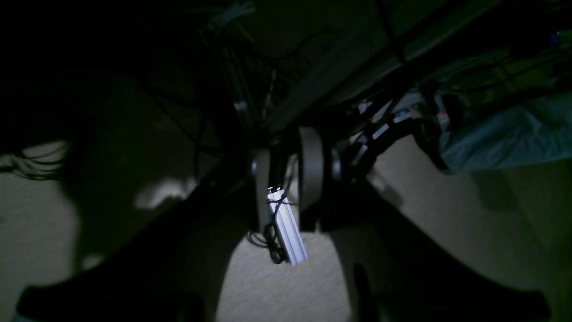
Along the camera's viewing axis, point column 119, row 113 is 60.0 cm out.
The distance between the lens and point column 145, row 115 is 61.7 cm.
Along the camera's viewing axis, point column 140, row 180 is 60.4 cm out.
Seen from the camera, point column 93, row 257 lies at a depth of 56.2 cm.
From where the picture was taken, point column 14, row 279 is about 49.9 cm away.
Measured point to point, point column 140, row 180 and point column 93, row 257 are 20.3 cm apart.
